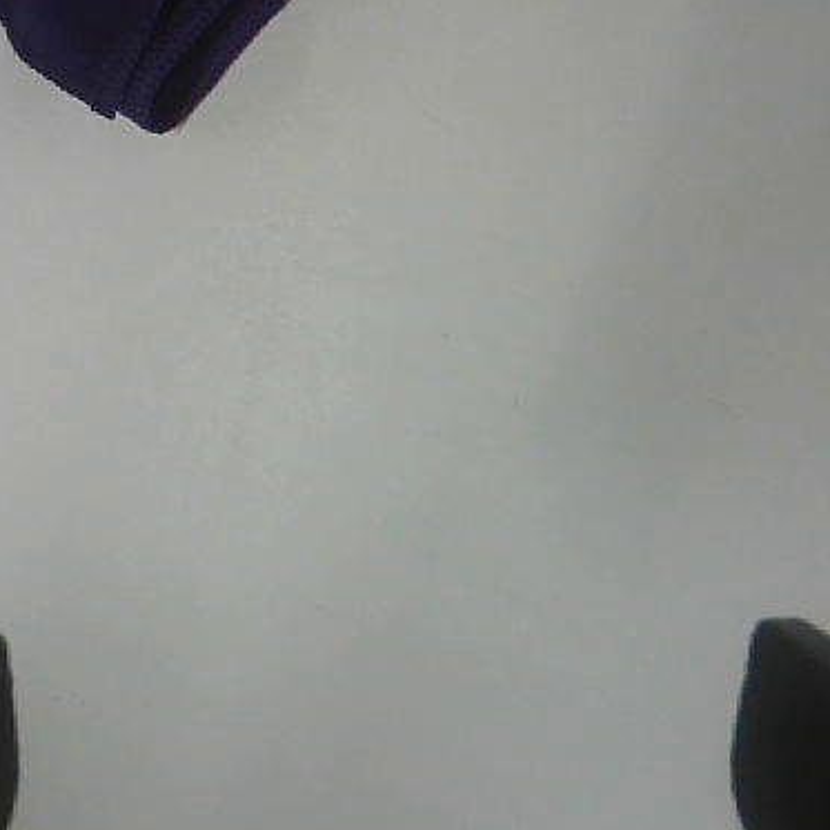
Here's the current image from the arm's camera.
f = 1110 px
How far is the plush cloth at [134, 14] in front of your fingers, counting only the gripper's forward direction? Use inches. 6.0 inches in the pointing direction.
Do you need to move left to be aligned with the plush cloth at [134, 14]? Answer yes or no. yes
